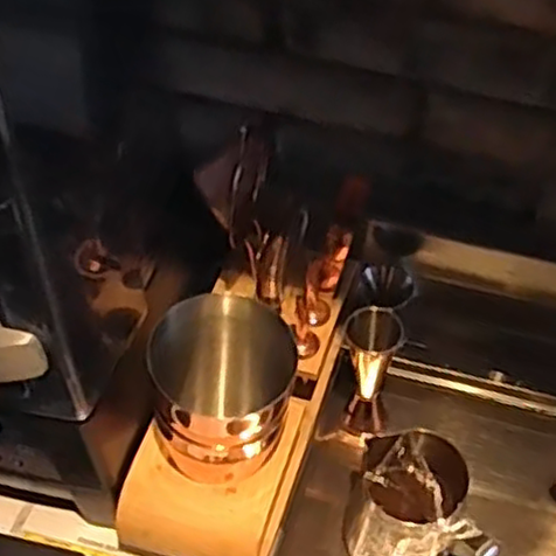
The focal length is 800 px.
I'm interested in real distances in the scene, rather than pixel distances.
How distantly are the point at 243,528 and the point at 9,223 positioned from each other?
259 millimetres

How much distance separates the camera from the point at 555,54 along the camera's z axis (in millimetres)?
585

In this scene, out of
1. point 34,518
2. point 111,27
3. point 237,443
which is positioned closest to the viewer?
point 111,27

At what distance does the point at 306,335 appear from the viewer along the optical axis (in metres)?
0.628

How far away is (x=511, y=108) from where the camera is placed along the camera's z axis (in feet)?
2.069

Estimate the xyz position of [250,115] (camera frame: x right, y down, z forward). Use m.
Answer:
(-0.020, -0.132, 0.702)

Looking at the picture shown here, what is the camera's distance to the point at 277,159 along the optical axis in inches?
28.64

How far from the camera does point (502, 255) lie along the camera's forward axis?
702 millimetres

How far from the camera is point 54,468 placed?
0.555m

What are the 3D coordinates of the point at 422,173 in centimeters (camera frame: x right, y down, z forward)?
(12.5, -8.7, 69.7)

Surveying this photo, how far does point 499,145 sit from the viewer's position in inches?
25.77

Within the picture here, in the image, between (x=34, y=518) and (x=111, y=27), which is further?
(x=34, y=518)

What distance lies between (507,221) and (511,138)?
3.49 inches

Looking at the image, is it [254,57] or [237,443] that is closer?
[237,443]

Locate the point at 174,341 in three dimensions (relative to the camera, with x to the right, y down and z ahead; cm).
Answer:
(-6.5, 4.2, 52.3)

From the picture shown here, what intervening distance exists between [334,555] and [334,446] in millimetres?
99

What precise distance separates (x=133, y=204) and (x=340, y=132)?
183 mm

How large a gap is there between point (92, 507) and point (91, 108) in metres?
0.310

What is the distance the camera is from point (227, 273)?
2.224 ft

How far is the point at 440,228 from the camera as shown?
72.0 centimetres

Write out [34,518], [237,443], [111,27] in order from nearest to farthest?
1. [111,27]
2. [237,443]
3. [34,518]

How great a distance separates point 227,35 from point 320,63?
7.5cm
